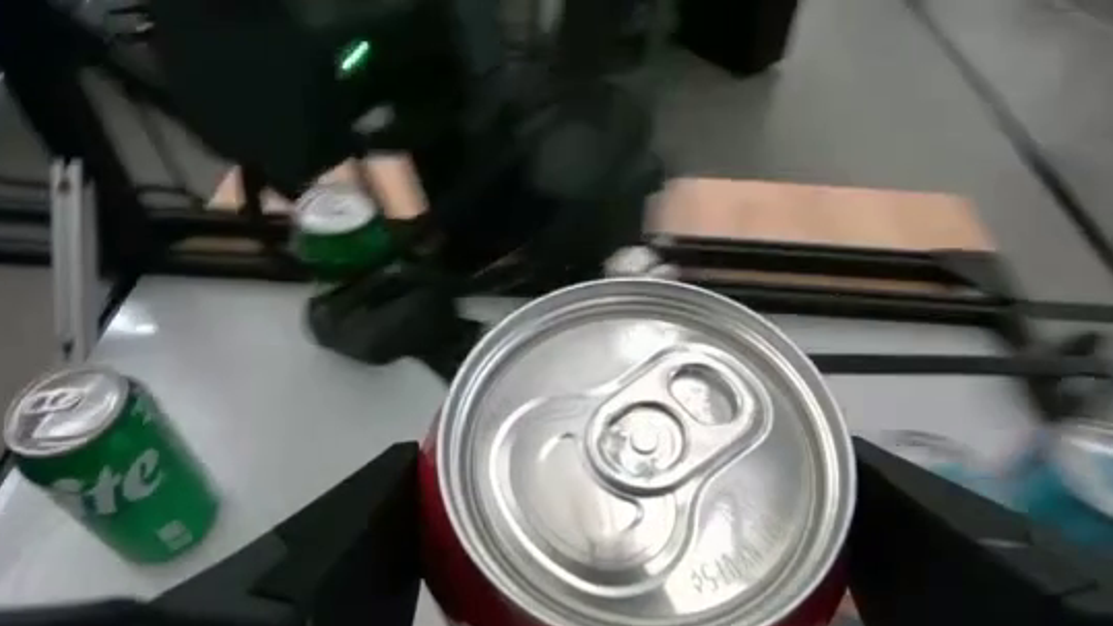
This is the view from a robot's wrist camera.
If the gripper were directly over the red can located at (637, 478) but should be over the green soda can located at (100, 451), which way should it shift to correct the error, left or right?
left
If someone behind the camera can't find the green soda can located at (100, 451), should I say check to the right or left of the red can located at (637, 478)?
left
